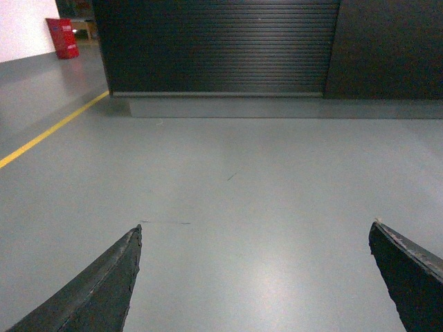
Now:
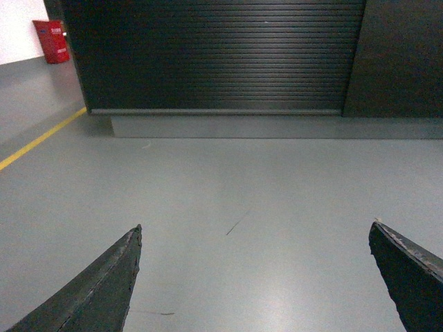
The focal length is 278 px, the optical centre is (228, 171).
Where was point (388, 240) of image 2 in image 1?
on the gripper
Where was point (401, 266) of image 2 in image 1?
on the gripper
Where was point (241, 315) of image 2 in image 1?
[242, 258]
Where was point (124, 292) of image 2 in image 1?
on the gripper
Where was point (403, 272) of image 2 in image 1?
on the gripper
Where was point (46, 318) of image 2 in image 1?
on the gripper
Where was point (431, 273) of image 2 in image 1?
on the gripper
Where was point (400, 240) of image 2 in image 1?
on the gripper
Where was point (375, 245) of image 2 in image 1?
on the gripper
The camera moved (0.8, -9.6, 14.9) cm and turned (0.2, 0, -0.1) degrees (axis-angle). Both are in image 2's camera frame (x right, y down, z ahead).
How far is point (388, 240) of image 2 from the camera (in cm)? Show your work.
In image 1: it moves with the camera, so can't triangulate
Depth by eye ≈ 8.7 cm
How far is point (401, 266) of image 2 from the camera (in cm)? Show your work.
In image 1: it moves with the camera, so can't triangulate
Depth by eye ≈ 8.0 cm
